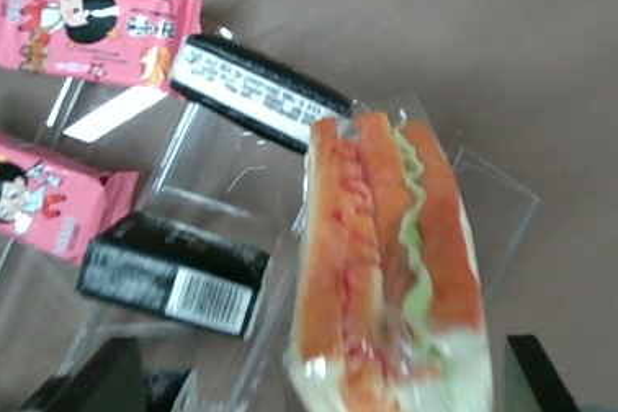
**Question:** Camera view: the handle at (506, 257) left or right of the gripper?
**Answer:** not in frame

